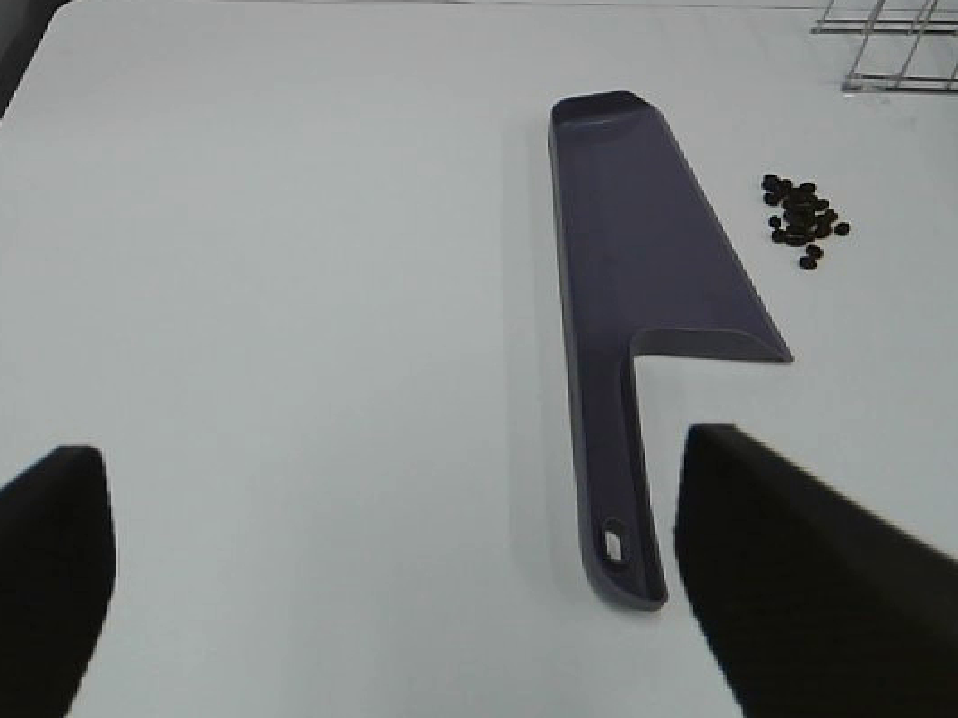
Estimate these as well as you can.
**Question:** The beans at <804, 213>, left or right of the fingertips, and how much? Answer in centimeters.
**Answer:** Probably 23.6 centimeters to the right.

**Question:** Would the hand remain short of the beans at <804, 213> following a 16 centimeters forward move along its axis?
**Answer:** yes

